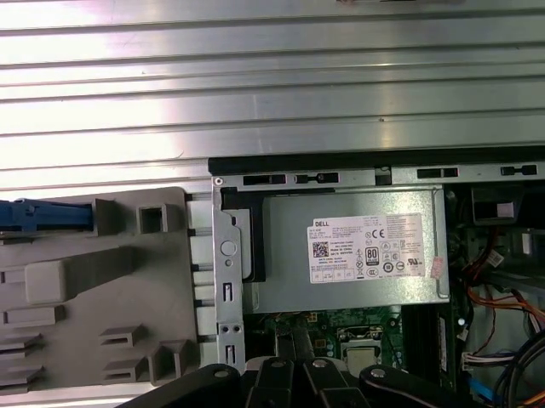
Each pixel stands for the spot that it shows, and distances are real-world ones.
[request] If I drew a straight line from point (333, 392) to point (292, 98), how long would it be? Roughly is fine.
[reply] Roughly 344 millimetres in a straight line.
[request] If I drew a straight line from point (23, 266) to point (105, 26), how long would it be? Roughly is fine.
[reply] Roughly 282 millimetres in a straight line.
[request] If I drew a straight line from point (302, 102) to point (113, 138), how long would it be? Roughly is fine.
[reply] Roughly 218 millimetres in a straight line.
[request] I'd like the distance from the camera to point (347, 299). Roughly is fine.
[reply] Around 221 millimetres.
